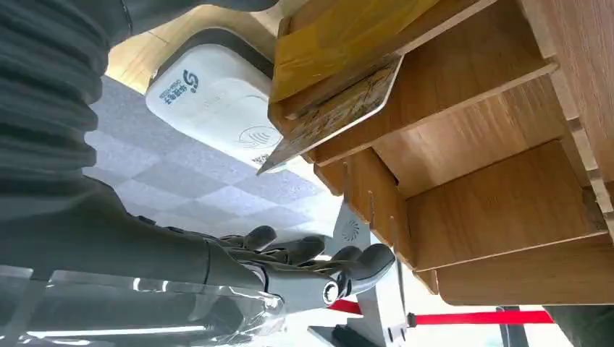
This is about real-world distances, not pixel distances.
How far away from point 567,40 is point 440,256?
12.3 centimetres

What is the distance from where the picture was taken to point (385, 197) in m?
0.20

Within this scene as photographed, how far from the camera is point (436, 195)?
0.20 metres

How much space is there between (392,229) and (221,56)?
0.463ft

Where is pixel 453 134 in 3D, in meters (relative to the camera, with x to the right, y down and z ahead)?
(0.079, -0.023, 0.169)

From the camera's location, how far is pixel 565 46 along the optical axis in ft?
0.40

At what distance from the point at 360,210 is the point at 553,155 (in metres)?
0.10

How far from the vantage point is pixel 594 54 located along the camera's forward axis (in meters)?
0.12

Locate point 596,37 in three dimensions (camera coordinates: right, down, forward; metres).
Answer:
(0.111, -0.053, 0.120)

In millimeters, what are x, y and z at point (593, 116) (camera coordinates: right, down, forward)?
(127, -26, 137)

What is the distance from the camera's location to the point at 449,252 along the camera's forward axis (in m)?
0.18

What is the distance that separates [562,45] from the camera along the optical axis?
120 mm

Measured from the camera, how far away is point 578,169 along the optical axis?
0.508ft

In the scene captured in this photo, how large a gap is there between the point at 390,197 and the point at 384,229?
0.087 ft

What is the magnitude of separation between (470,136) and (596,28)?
0.213 feet

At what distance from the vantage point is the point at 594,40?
0.12 meters

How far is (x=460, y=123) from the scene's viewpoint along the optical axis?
162 mm

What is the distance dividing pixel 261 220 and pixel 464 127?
266.3cm
